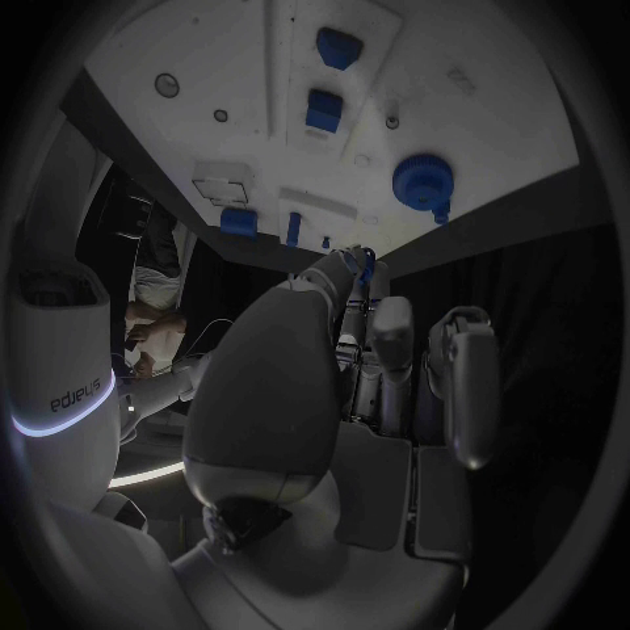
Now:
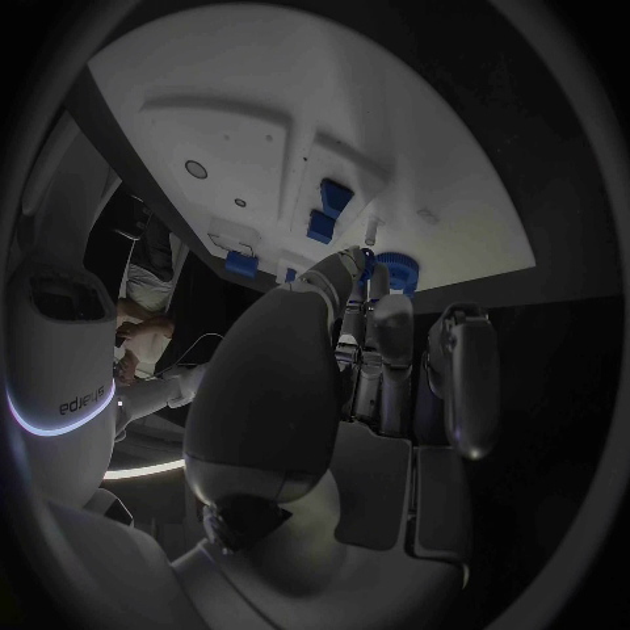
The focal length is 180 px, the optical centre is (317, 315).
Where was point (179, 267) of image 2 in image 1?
[186, 262]
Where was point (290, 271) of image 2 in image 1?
[293, 216]
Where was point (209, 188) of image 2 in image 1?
[183, 107]
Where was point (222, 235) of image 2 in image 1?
[208, 178]
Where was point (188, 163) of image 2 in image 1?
[157, 80]
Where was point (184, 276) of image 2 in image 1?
[192, 270]
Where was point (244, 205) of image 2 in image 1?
[226, 118]
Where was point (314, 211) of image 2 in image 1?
[312, 93]
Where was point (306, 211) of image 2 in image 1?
[302, 97]
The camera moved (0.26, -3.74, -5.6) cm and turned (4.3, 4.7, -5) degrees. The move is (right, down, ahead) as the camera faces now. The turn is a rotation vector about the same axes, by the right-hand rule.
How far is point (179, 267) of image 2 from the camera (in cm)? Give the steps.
Same point in image 1: (186, 262)
Lens distortion: too large to triangulate
Depth ≈ 129.2 cm
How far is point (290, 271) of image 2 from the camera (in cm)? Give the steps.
Same point in image 1: (293, 216)
Lens distortion: too large to triangulate
Depth ≈ 29.3 cm
